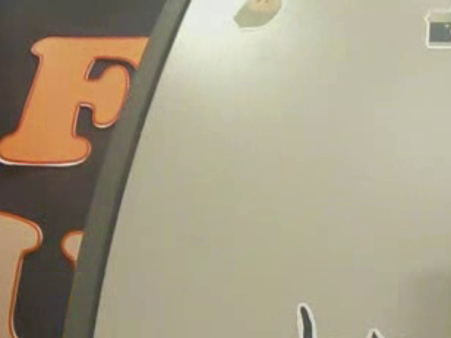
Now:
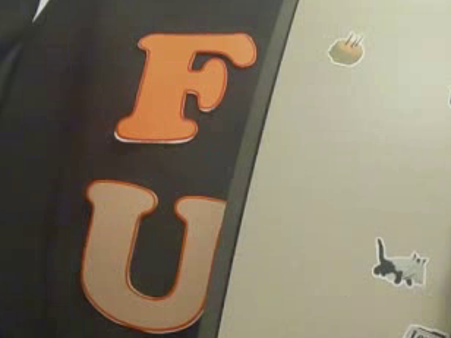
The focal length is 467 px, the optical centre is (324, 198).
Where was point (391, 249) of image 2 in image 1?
[326, 328]
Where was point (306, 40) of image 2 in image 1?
[204, 15]
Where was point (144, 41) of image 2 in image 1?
[38, 45]
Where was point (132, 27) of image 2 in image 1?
[29, 29]
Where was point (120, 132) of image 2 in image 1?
[3, 152]
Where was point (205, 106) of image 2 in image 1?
[101, 121]
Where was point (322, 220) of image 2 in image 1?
[216, 284]
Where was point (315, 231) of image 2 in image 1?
[205, 302]
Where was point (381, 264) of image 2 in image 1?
out of view
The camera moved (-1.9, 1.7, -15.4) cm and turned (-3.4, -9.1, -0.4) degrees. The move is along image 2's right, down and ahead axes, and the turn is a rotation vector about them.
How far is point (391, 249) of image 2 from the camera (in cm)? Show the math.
In image 1: (326, 328)
Lens distortion: too large to triangulate
Depth: about 41.2 cm
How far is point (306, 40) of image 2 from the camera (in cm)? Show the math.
In image 1: (204, 15)
Lens distortion: too large to triangulate
Depth: about 46.9 cm
